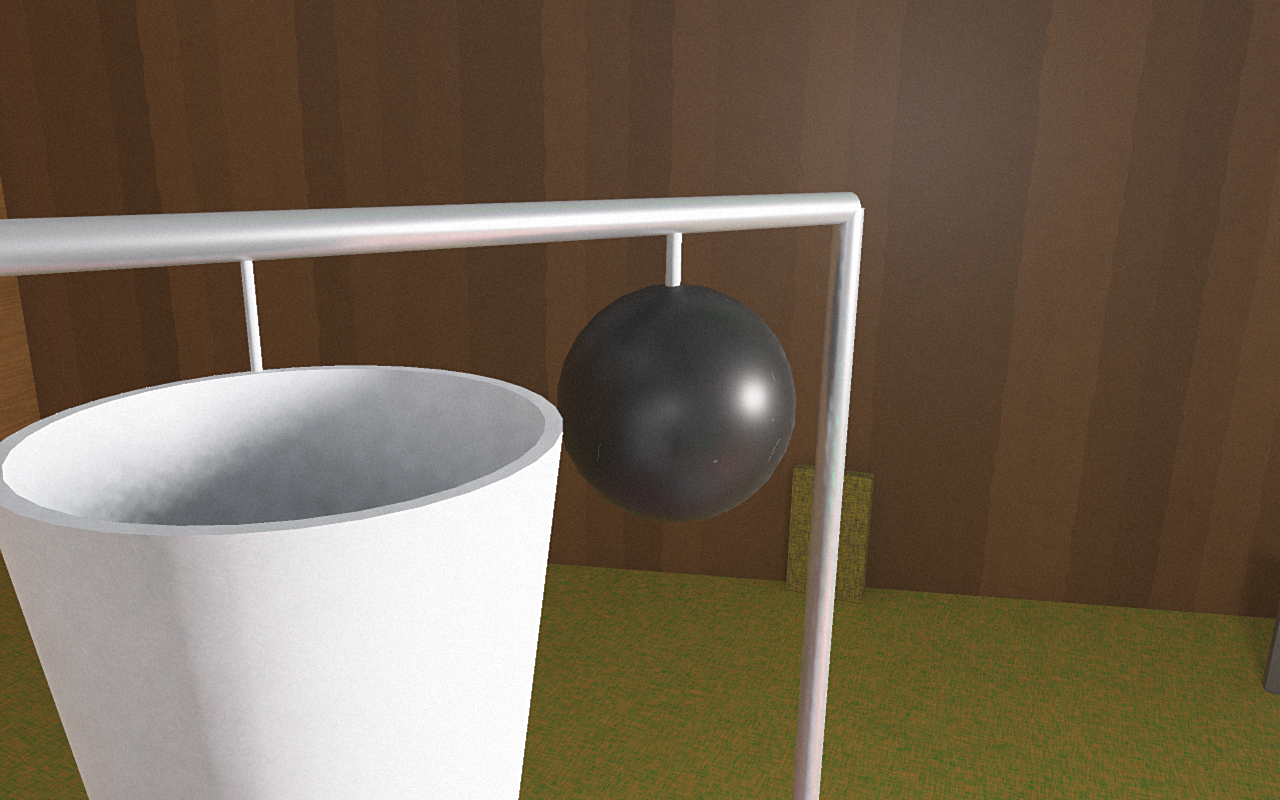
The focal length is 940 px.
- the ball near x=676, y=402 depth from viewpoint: 0.23 m.
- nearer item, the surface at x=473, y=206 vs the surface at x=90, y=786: The surface at x=90, y=786.
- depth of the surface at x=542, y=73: 2.62 m.
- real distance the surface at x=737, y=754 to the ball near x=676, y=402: 2.04 m.
